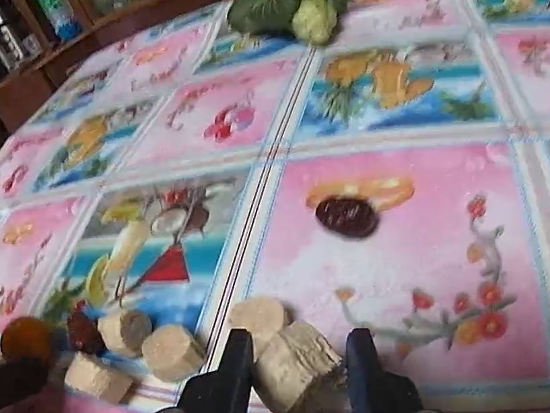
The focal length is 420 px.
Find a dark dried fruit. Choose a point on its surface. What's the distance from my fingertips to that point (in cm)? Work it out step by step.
Where the fingertips would meet: pixel (299, 352), depth ≈ 12.9 cm
Dark dried fruit: pixel (346, 218), depth ≈ 17.6 cm
Ahead = object depth - fingertip depth = 17.6 - 12.9 = 4.7 cm
Right of the fingertips ≈ 2.0 cm
Down from the fingertips ≈ -4.5 cm
Distance = √(ahead² + right² + down²) = √(4.7² + 2.0² + (-4.5)²) = 6.8 cm
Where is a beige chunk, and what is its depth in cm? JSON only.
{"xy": [301, 380], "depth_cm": 10.4}
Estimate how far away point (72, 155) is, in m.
0.362
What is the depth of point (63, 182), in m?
0.328
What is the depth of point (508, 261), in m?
0.152
